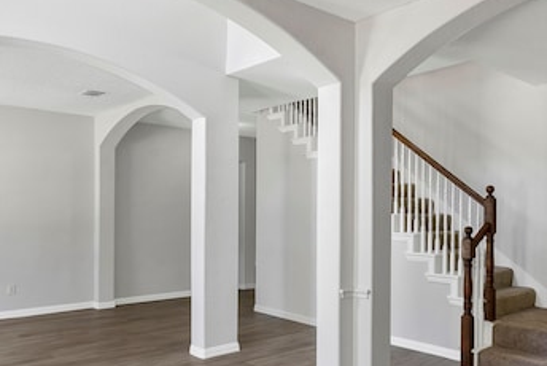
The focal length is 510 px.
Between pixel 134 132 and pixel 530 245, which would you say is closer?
pixel 530 245

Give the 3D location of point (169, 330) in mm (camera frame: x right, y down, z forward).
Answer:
(-1241, 1792, 6166)

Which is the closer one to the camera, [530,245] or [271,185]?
[530,245]

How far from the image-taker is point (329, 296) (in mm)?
3596

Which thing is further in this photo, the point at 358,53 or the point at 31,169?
the point at 31,169

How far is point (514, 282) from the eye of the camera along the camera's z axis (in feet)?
17.3

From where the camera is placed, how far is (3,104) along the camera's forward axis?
281 inches

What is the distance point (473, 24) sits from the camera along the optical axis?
3.19 metres

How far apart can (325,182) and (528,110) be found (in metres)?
3.01

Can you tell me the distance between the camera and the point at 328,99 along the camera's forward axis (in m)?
3.70

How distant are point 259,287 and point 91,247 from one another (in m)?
2.63

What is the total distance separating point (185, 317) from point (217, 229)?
238 cm

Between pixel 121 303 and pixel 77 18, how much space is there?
4.97 metres

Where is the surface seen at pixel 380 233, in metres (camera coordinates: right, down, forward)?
(0.78, 0.37, 3.58)

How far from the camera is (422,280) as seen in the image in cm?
501

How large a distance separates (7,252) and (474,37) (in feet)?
20.9

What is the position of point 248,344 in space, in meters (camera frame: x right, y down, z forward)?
(-0.25, 1.74, 5.38)

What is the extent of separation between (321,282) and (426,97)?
358 cm

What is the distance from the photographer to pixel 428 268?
496 cm

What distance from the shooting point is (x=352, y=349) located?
3.57m

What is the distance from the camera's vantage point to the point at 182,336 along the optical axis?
584cm

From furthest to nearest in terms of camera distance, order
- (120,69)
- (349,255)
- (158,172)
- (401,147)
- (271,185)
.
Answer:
(158,172) → (271,185) → (401,147) → (120,69) → (349,255)

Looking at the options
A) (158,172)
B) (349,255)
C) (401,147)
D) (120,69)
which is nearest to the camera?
(349,255)
